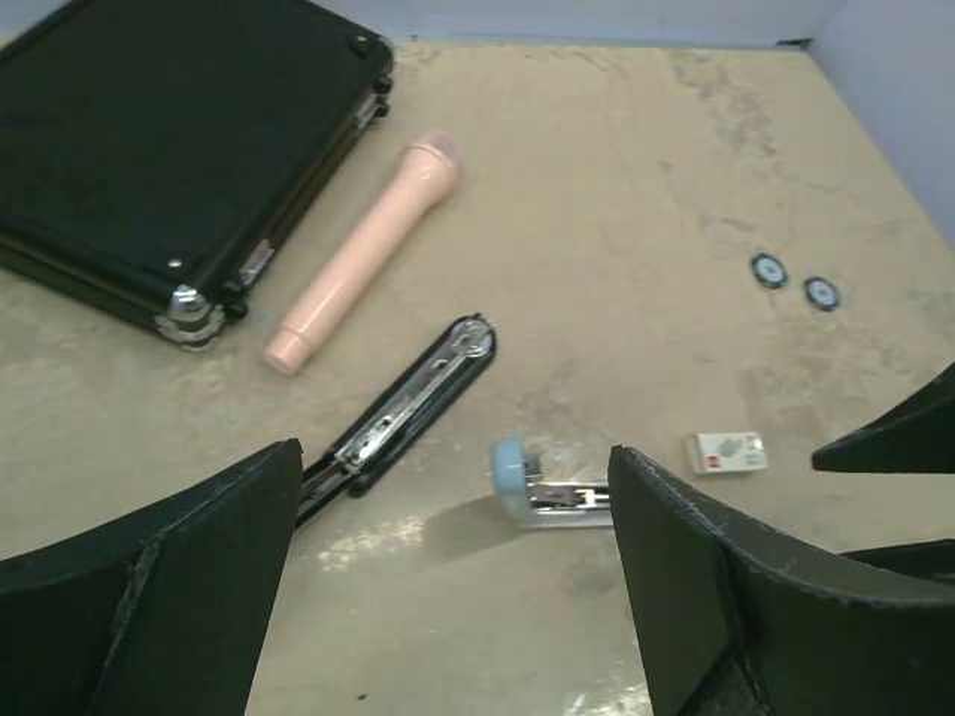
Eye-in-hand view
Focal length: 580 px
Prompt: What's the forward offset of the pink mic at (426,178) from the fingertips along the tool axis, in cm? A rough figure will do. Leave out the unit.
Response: 32

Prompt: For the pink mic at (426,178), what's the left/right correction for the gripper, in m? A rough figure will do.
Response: 0.04 to the left

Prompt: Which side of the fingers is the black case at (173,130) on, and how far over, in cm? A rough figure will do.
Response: 19 to the left

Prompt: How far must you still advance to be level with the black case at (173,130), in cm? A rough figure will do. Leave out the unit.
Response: 29

